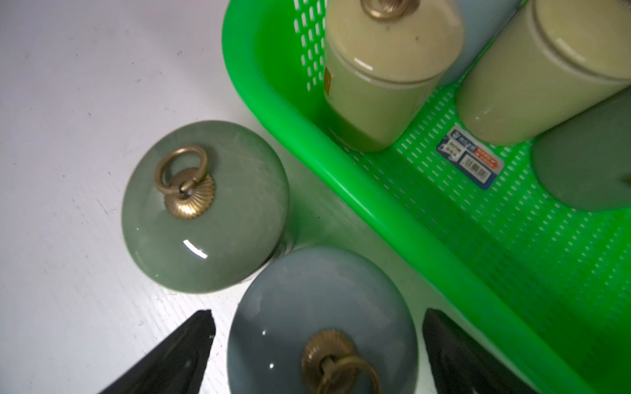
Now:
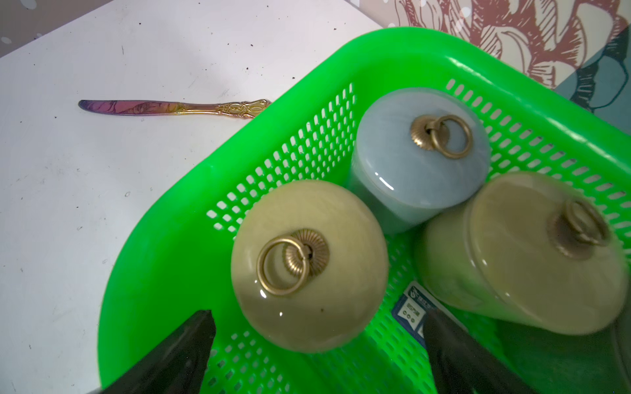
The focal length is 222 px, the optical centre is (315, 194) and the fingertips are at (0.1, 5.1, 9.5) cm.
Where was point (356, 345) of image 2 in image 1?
[404, 172]
